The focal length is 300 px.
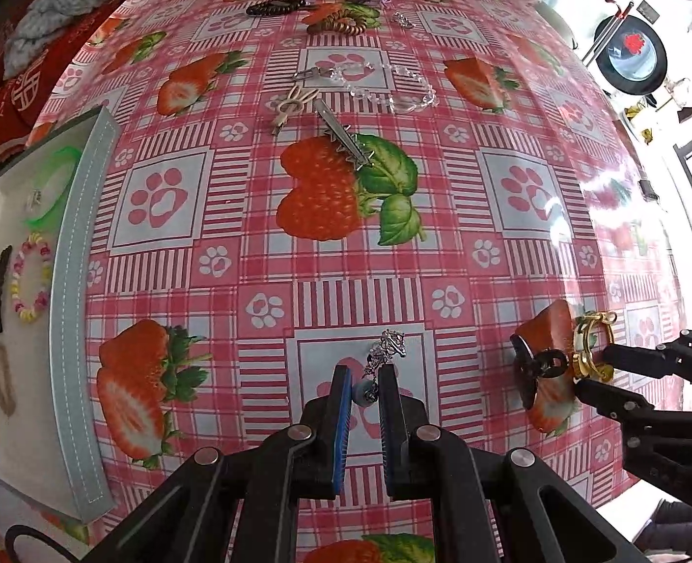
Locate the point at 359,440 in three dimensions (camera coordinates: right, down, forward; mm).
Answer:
(6, 81, 139)

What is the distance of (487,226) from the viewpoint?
17.2 cm

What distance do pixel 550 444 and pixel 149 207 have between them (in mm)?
299

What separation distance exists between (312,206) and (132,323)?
127mm

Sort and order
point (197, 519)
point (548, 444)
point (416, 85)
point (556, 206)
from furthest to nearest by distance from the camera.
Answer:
point (416, 85), point (556, 206), point (548, 444), point (197, 519)

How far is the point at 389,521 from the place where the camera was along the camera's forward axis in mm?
126

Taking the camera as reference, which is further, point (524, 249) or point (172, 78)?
point (172, 78)

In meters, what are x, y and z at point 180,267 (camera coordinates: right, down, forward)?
(-0.094, -0.009, 0.155)

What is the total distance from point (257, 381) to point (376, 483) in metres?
0.082

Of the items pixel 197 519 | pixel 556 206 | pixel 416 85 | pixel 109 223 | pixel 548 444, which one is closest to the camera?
pixel 197 519

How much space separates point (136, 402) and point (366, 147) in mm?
209

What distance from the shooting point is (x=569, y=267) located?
16.9cm

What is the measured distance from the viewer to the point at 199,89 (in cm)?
19.3

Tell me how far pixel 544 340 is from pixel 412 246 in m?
0.101

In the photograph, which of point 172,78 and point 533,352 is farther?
point 172,78

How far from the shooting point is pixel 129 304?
148 millimetres

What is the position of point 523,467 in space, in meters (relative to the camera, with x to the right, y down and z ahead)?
(0.043, 0.046, 0.055)

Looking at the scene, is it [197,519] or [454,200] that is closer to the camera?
[197,519]

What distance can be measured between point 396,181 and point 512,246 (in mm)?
84

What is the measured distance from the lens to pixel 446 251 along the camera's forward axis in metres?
0.166

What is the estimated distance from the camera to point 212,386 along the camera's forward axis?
0.141 m

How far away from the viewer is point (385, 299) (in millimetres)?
157

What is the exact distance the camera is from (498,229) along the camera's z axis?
0.172 m
